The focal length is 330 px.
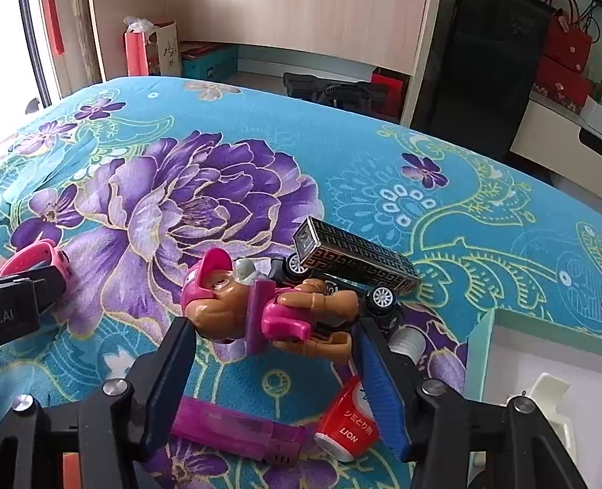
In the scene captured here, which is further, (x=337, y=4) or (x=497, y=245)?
(x=337, y=4)

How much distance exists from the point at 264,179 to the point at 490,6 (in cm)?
105.4

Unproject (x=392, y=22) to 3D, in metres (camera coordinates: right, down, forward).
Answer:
(0.370, -0.839, 1.013)

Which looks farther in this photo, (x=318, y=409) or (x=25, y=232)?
(x=25, y=232)

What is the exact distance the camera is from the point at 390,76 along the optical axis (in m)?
1.26

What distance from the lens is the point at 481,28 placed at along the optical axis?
2.546ft

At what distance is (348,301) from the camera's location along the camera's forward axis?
11.8 centimetres

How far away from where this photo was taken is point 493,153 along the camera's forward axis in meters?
1.06

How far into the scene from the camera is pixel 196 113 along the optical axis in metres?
0.31

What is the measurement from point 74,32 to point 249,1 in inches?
30.10

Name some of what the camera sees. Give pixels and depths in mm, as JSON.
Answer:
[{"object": "red LION-labelled bottle", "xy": [347, 423], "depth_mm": 122}, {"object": "black toy truck", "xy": [353, 260], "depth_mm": 155}, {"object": "white tray", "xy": [503, 354], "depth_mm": 163}, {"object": "translucent purple lighter", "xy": [238, 431], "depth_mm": 120}]

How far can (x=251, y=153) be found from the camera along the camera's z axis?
0.27 metres

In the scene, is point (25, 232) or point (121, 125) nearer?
point (25, 232)

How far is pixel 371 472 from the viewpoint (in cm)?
12.1

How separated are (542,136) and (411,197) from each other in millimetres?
1145

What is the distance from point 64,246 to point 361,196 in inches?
8.56

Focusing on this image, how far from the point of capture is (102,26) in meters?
0.92

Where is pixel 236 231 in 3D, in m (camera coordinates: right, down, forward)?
(-0.042, -0.009, 0.211)
